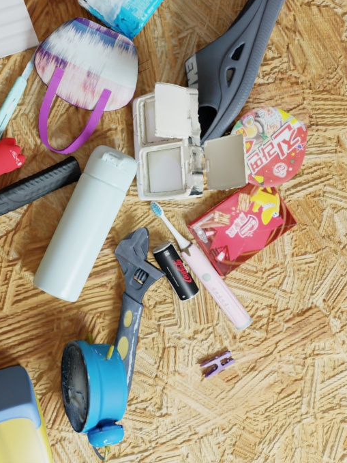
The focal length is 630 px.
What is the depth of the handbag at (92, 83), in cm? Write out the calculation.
Edges: (73, 18), (73, 151)
Physical size across the line of sight ≈ 17.6 cm
Size in pixels = 151 - 18 = 133 px
Distance from the camera = focal length · physical size / size in pixels = 630 · 17.6 / 133 = 83.4 cm
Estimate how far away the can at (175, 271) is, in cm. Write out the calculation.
Edges: (159, 244), (191, 297)
Physical size across the line of sight ≈ 8.6 cm
Size in pixels = √((191 - 159)² + (297 - 244)²) = 62 px
Distance from the camera = focal length · physical size / size in pixels = 630 · 8.6 / 62 = 87.4 cm
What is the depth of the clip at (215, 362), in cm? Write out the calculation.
Edges: (203, 374), (234, 359)
Physical size across the line of sight ≈ 4.9 cm
Size in pixels = √((234 - 203)² + (374 - 359)²) = 34 px
Distance from the camera = focal length · physical size / size in pixels = 630 · 4.9 / 34 = 90.8 cm
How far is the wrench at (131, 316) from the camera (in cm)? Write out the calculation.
Edges: (131, 232), (129, 391)
Physical size across the line of sight ≈ 21.7 cm
Size in pixels = √((131 - 129)² + (391 - 232)²) = 159 px
Distance from the camera = focal length · physical size / size in pixels = 630 · 21.7 / 159 = 86.0 cm
